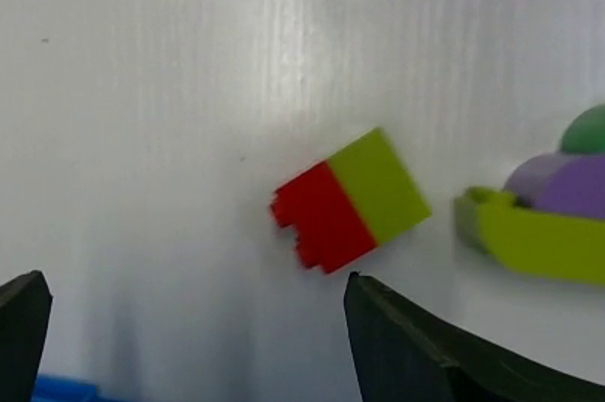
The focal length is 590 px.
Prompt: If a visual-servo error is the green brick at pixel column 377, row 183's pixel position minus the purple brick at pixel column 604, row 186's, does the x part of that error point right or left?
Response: left

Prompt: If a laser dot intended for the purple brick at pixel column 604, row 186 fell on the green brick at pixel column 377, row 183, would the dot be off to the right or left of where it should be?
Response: left

